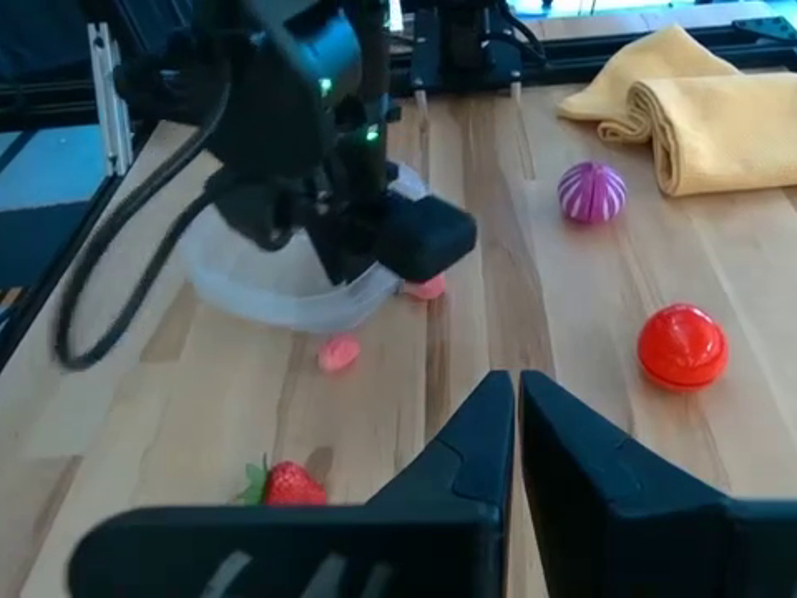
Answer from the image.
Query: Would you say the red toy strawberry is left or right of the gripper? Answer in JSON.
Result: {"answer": "left"}
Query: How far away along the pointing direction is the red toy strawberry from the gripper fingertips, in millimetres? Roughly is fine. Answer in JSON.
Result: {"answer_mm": 150}
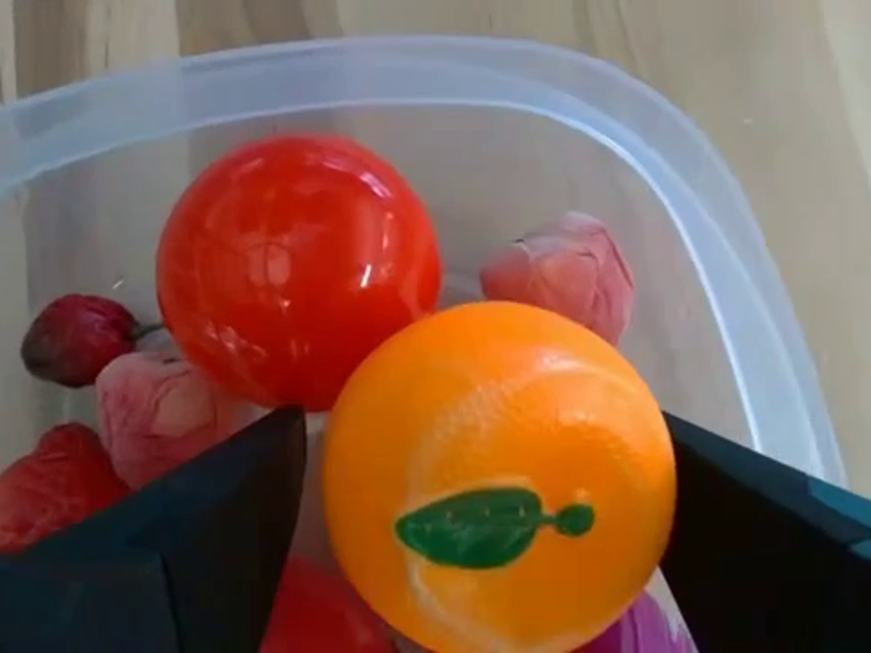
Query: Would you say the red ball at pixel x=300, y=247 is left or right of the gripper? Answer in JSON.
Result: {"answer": "left"}
